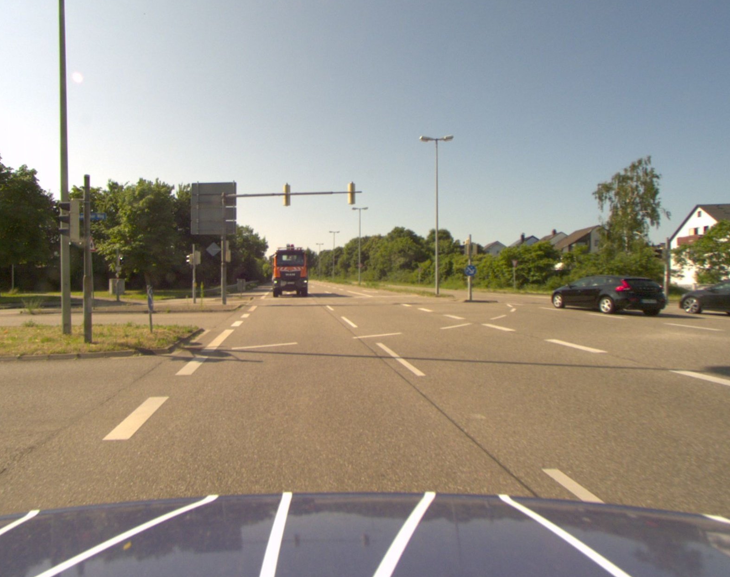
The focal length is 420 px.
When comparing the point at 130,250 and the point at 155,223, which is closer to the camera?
the point at 130,250

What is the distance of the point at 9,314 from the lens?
692 inches

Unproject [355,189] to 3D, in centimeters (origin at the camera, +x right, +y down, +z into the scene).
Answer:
(-74, -539, 2309)

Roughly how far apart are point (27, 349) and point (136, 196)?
29422 mm

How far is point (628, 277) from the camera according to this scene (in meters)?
36.0

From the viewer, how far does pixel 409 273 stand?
79166 mm

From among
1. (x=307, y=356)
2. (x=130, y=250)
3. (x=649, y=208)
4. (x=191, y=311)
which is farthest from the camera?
(x=649, y=208)

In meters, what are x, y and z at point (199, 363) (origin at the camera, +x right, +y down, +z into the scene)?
(-3.20, 1.44, 7.59)

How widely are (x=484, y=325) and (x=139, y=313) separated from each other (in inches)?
555

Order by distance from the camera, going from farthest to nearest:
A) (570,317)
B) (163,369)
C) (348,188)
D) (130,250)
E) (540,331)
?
(130,250)
(348,188)
(570,317)
(540,331)
(163,369)

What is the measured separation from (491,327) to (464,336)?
6.24 feet

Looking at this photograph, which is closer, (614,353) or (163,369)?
(163,369)

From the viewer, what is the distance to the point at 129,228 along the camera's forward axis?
33.0m

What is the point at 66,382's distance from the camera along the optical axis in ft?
19.5

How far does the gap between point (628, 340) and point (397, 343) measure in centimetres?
505

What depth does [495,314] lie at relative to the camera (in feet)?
55.1

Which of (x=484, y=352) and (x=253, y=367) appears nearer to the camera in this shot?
(x=253, y=367)

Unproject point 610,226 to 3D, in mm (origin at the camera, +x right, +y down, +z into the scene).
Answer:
(23190, -6131, 46642)

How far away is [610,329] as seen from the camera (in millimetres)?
12654

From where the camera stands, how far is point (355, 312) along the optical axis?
17.8m

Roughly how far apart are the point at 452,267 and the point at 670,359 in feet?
197

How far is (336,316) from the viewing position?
16202 millimetres

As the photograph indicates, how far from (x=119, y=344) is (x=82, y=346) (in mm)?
819
